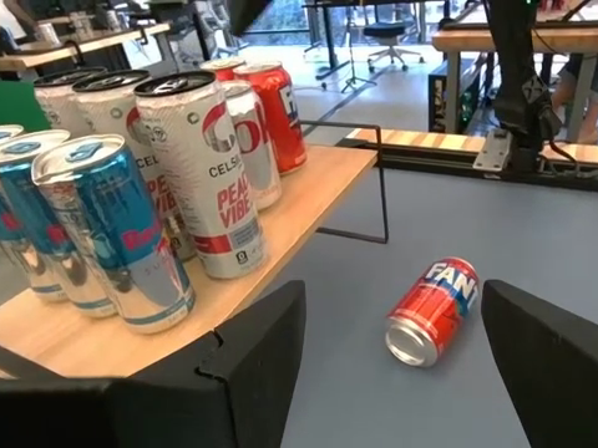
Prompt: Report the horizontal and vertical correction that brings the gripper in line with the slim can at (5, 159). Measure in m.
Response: left 0.215, up 0.013

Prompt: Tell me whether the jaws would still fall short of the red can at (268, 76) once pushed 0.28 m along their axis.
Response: yes

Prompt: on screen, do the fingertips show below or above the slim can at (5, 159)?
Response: below

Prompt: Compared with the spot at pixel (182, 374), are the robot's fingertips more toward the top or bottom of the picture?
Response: top

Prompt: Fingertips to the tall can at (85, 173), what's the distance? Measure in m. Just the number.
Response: 0.194

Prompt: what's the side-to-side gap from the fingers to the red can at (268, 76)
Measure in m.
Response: left 0.104

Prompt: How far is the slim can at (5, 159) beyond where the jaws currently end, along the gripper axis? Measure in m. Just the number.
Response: 0.134

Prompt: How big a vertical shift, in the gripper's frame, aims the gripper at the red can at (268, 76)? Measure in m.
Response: up 0.060

